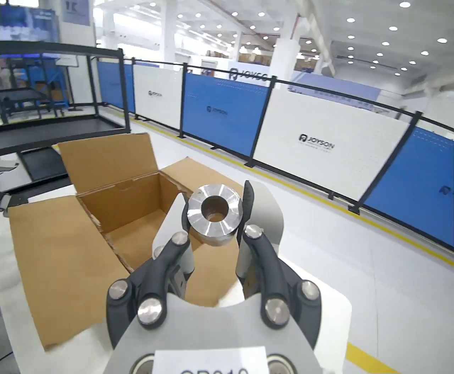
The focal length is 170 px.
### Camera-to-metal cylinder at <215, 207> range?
Roughly 4.7 inches

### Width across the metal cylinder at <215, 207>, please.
Roughly 1.3 inches

